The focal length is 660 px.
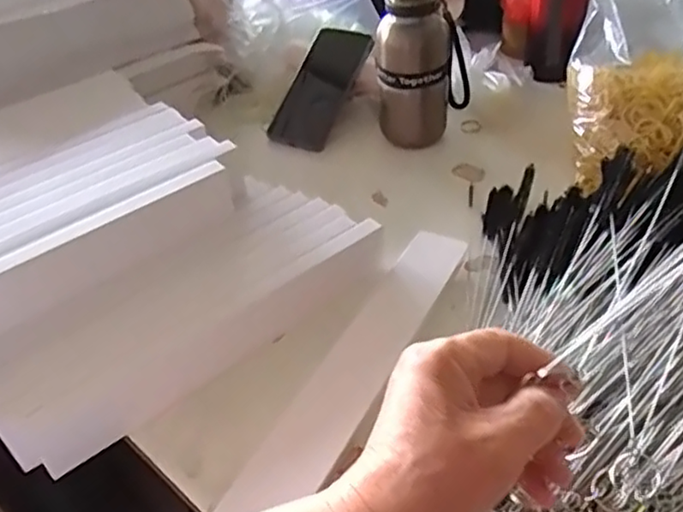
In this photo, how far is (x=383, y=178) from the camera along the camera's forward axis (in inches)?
27.21

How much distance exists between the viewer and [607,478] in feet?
1.182

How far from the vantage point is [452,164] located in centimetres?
70.0

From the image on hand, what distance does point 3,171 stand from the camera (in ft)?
1.884

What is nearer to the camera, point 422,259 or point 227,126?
point 422,259

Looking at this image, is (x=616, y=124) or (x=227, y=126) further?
(x=227, y=126)

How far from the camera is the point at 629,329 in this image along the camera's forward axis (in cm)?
42.1

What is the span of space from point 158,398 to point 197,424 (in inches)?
1.58

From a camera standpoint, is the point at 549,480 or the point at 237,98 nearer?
the point at 549,480

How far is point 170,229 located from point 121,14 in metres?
0.332

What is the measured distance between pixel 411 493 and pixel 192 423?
26.8 centimetres

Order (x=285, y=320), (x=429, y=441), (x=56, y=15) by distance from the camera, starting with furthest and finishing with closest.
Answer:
1. (x=56, y=15)
2. (x=285, y=320)
3. (x=429, y=441)

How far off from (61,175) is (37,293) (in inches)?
4.86

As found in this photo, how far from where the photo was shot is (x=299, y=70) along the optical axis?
77.4 centimetres

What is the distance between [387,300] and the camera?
54.4 cm

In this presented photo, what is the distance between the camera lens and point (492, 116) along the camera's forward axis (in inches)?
29.03

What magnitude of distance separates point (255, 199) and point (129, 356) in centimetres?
18.3

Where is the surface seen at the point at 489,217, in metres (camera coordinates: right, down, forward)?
(0.140, -0.037, 0.623)

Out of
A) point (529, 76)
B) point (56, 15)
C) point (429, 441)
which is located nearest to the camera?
point (429, 441)

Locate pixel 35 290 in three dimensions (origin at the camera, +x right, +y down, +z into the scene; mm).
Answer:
(-229, 26, 496)

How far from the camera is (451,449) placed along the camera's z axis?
0.280 m

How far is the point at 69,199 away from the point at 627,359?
0.431 meters

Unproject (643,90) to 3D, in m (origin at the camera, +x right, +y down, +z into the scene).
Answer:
(0.286, -0.157, 0.627)
